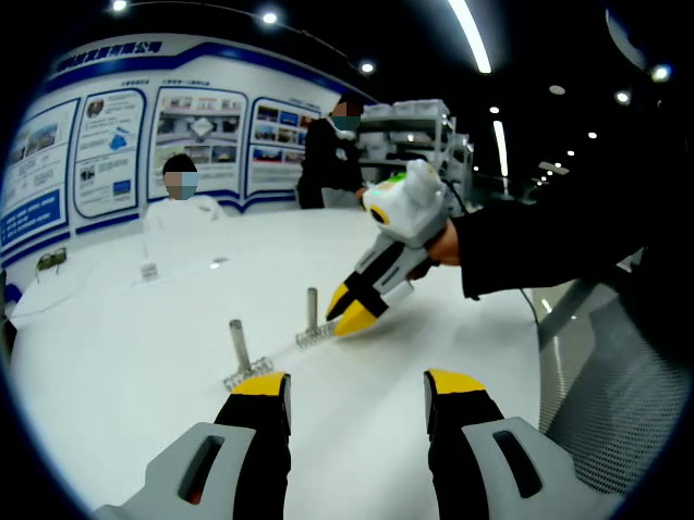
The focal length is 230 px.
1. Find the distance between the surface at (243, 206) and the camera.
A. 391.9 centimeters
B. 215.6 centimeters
B. 215.6 centimeters
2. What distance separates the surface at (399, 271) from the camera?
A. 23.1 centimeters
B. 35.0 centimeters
A. 23.1 centimeters
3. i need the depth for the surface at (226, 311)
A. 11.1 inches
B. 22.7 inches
A. 11.1 inches
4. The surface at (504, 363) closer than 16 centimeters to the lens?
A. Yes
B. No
B. No
